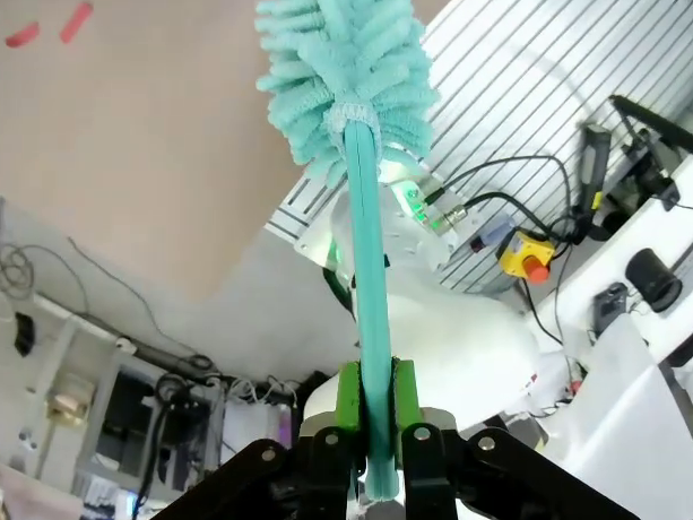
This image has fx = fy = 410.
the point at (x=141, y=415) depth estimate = 168.5 cm
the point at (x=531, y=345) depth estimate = 34.6 cm
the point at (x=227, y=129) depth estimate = 42.4 cm
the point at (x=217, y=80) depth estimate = 39.0 cm
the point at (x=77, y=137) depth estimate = 40.1 cm
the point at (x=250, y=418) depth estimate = 190.6 cm
